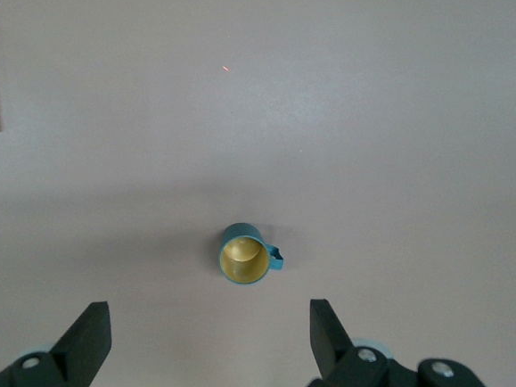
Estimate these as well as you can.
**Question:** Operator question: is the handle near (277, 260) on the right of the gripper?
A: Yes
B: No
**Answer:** A

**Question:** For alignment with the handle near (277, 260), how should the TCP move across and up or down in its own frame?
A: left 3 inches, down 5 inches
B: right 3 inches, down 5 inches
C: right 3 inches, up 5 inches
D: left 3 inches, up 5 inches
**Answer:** B

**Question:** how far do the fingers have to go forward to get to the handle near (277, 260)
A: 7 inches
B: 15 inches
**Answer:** B

